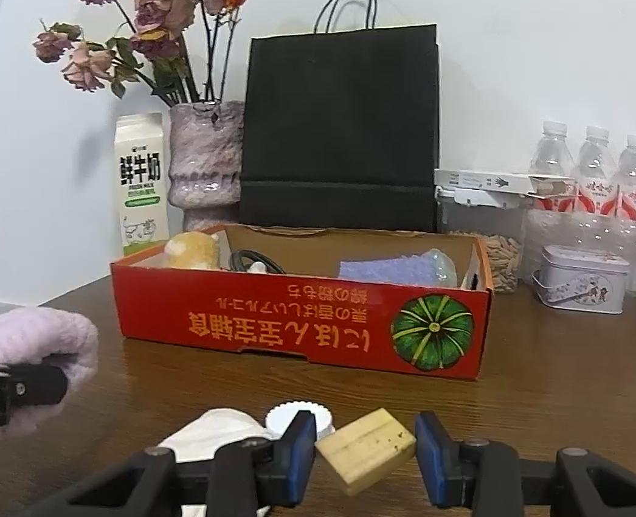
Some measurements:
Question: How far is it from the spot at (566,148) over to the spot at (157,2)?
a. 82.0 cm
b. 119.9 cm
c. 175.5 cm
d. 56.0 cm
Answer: d.

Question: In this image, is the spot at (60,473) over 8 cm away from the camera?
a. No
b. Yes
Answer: b.

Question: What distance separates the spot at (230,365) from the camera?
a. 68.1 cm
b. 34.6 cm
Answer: b.

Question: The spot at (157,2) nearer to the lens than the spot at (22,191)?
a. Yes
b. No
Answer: a.

